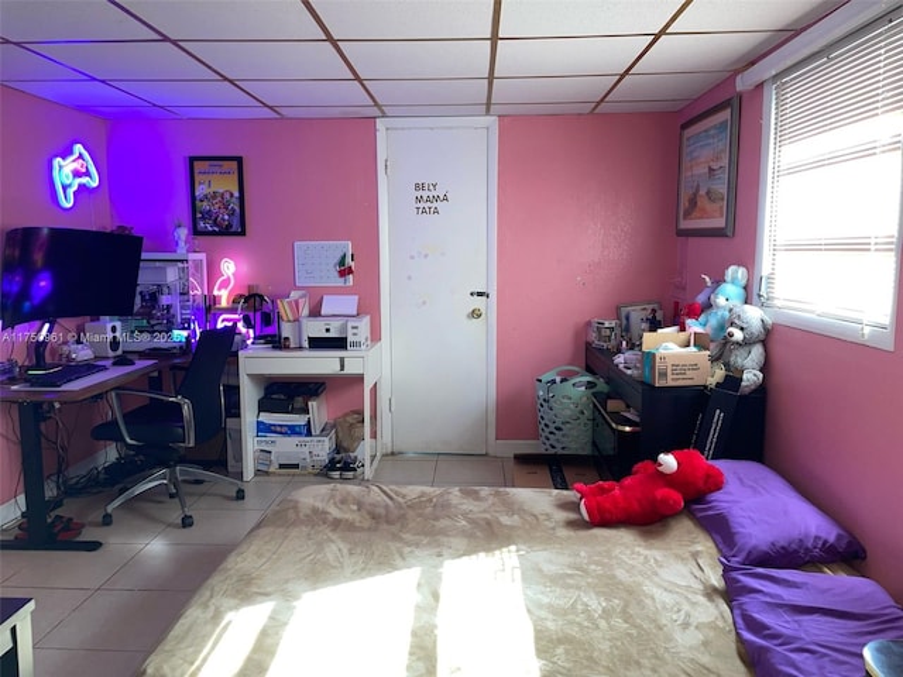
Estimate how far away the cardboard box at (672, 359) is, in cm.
290.2
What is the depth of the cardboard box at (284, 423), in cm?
407.0
